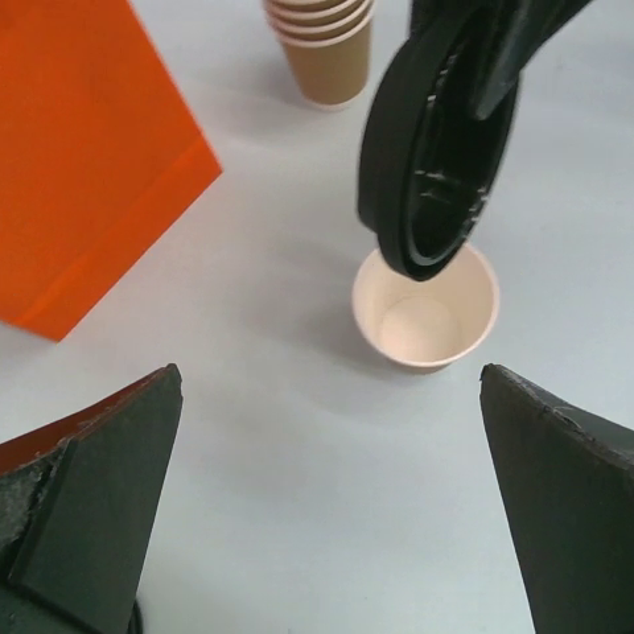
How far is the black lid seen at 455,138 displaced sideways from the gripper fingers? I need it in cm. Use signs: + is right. 4.6
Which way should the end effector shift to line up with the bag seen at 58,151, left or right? left
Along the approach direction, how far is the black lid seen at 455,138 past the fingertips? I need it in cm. 8.9
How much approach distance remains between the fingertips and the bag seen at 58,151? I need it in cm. 20.7
